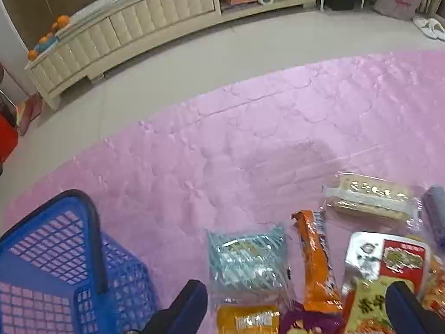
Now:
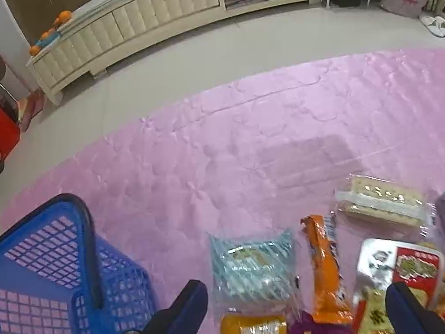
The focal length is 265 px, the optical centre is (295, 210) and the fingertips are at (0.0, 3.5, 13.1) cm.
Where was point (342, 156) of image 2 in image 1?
[332, 155]
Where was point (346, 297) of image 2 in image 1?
[335, 287]
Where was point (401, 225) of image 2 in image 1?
[388, 219]
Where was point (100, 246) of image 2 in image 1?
[104, 241]
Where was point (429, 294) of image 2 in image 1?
[415, 284]
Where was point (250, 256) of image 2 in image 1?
[244, 248]
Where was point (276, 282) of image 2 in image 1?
[268, 272]
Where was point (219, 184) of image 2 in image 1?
[216, 184]
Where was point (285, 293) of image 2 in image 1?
[277, 284]
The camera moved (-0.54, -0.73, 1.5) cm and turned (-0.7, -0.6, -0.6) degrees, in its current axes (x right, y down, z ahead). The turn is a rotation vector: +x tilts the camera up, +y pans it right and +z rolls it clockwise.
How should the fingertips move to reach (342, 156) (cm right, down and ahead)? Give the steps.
In image 1: (332, 155)
Lens distortion: small
Corrected for the turn = (332, 155) rotated by (0.7, 0.6, 0.6) degrees = (336, 152)
Parallax in x = 336 - 342 = -6 px, too small to triangulate
Estimated depth: about 28.6 cm
Right of the camera: about 5.3 cm
Down from the camera: about -6.0 cm
From the fingertips = (right, down, depth) - fingertips = (5.3, -6.0, 28.6) - (0.0, 3.5, 13.1) = (5.3, -9.5, 15.5) cm
If I closed now, would that point be between the fingertips? no
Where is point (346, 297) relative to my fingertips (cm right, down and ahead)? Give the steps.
In image 1: (335, 287)
Lens distortion: too large to triangulate
Estimated depth: about 21.1 cm
Right of the camera: about 4.3 cm
Down from the camera: about 7.3 cm
From the fingertips = (right, down, depth) - fingertips = (4.3, 7.3, 21.1) - (0.0, 3.5, 13.1) = (4.3, 3.8, 8.0) cm
If I closed now, would that point be between the fingertips? no
